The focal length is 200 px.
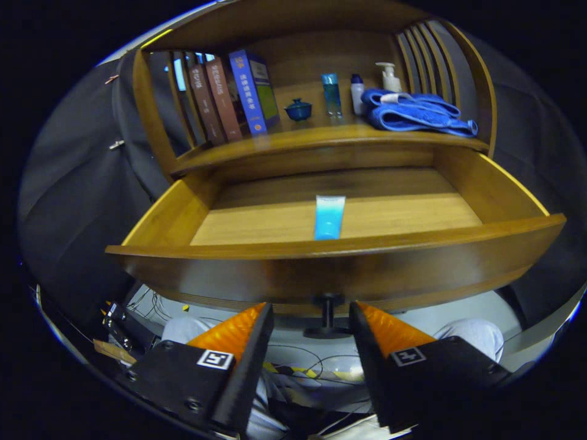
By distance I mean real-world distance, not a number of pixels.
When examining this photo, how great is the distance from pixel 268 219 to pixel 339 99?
36.8cm

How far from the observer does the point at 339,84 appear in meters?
0.41

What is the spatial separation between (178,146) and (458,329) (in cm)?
137.6

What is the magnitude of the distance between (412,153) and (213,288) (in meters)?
0.43

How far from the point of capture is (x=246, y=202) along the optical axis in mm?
380

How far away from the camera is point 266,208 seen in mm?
350

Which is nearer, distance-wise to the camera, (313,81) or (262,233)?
(262,233)

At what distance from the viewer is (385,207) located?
0.933 feet

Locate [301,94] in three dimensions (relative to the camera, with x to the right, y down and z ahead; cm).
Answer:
(1.2, -40.6, 45.7)

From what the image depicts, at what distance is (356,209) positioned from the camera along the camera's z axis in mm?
297

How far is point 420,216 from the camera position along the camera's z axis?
251 millimetres

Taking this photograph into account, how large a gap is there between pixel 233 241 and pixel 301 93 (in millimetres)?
483

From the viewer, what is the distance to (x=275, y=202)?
360mm

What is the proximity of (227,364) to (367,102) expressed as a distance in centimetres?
39.2

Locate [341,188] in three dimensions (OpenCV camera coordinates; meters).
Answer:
(0.085, -0.065, 0.347)

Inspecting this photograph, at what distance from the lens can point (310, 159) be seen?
0.40m

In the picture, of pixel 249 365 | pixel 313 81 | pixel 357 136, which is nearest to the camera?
pixel 249 365

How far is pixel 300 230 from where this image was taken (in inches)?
11.37

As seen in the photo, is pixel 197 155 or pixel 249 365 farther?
pixel 197 155

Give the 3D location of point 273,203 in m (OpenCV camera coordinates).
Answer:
(-0.037, -0.033, 0.358)

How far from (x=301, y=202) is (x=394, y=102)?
9.83 inches

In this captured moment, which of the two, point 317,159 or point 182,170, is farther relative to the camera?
point 317,159

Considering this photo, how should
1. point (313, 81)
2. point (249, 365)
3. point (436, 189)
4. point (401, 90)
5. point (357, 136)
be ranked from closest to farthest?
point (249, 365) → point (357, 136) → point (436, 189) → point (401, 90) → point (313, 81)
